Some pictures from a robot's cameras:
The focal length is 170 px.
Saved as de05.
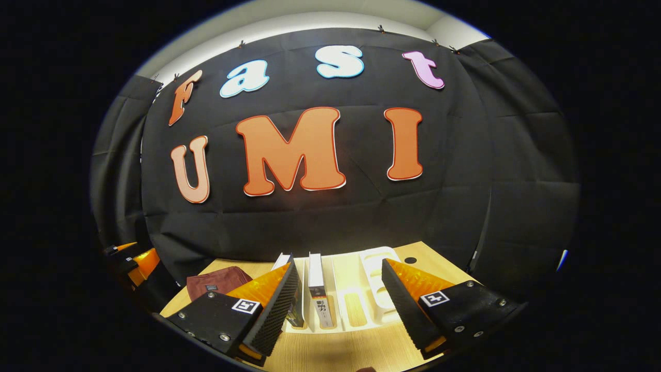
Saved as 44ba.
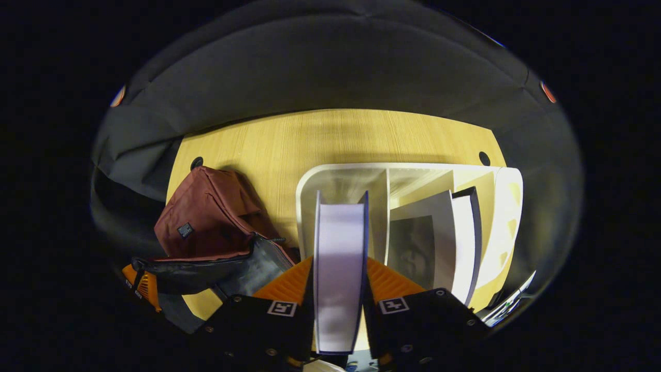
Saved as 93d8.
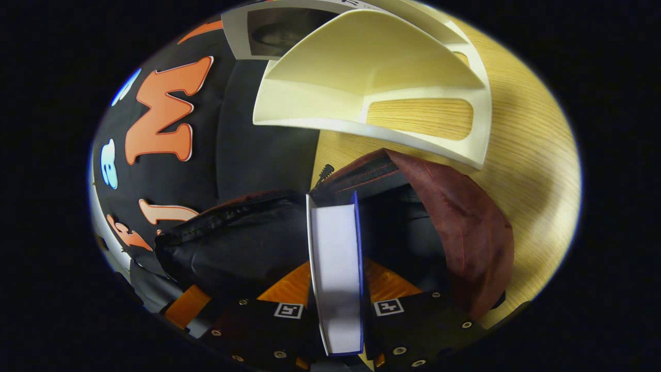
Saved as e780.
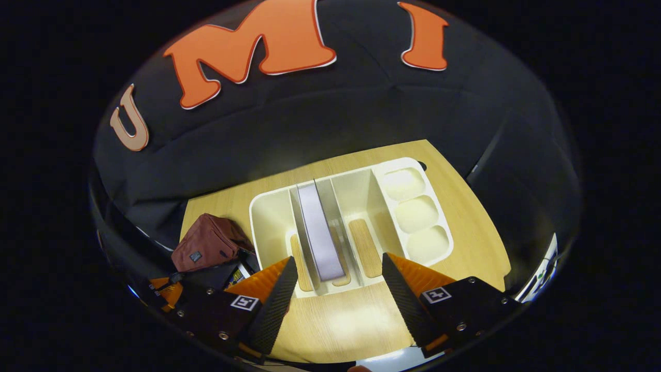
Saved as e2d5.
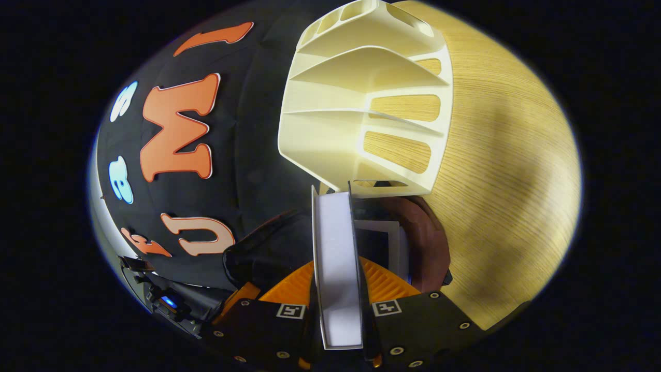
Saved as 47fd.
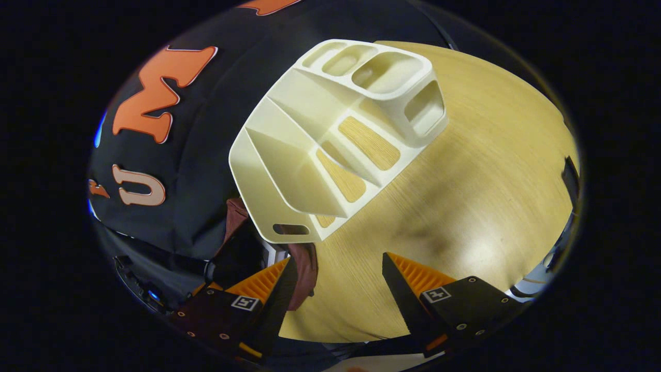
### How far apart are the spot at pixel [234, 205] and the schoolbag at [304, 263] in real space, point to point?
306 mm

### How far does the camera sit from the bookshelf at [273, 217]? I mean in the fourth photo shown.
365 mm

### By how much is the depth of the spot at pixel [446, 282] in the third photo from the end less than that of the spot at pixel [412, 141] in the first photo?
464 mm

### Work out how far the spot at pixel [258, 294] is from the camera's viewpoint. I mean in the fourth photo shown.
76 mm

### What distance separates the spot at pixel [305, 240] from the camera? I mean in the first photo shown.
608 mm

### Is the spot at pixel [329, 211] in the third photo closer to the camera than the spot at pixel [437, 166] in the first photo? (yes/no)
yes

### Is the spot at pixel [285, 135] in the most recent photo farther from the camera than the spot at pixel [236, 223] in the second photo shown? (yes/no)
yes

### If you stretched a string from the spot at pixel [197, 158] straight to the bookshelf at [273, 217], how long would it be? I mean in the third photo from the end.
326 mm

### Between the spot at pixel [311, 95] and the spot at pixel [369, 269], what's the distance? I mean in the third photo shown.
280 mm

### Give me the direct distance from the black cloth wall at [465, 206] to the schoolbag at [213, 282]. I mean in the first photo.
1118 mm

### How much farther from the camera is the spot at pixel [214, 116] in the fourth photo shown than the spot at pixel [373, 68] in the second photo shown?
99 mm

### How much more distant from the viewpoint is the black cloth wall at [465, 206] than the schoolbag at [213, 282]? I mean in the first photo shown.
219 mm

